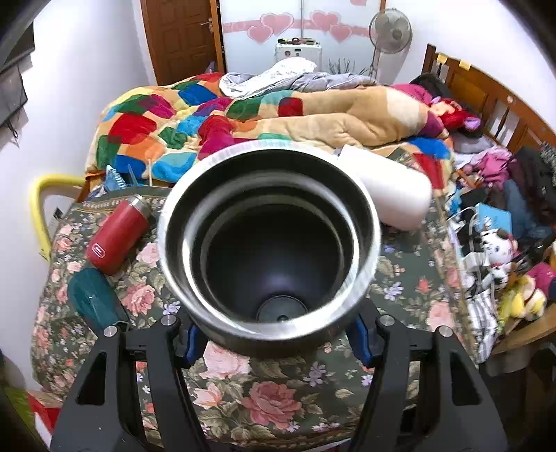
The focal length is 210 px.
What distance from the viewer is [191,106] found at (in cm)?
70.9

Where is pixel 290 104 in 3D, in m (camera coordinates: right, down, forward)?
(0.039, -0.384, 0.613)

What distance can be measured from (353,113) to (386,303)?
54.0cm

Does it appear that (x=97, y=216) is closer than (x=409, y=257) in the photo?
No

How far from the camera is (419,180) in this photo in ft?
0.711

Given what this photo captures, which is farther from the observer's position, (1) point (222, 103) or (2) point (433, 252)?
(1) point (222, 103)

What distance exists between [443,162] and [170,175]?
0.771 m

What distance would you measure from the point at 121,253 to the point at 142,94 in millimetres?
734

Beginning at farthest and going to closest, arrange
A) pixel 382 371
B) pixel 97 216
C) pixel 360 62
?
pixel 360 62 → pixel 97 216 → pixel 382 371

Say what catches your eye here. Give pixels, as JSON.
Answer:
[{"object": "dark steel cup", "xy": [269, 247]}]

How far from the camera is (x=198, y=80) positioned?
2.523 feet

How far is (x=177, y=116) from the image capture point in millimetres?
656

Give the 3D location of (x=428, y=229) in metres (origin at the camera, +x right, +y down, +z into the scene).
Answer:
(0.276, 0.010, 0.323)

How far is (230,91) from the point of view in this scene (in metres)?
0.761

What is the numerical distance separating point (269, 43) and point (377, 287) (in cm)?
205.4

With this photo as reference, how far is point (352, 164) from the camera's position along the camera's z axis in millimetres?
236

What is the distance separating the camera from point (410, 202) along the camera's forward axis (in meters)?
0.218

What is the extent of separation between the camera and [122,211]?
24.7 centimetres
